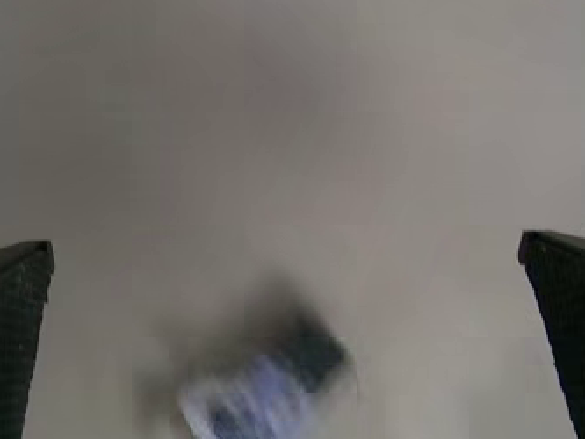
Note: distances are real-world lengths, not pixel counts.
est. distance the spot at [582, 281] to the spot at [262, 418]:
0.09 m
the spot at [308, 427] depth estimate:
0.17 m
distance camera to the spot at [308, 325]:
0.17 m
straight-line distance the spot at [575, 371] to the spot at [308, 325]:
0.09 m
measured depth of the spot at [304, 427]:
0.17 m
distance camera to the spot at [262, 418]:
0.16 m
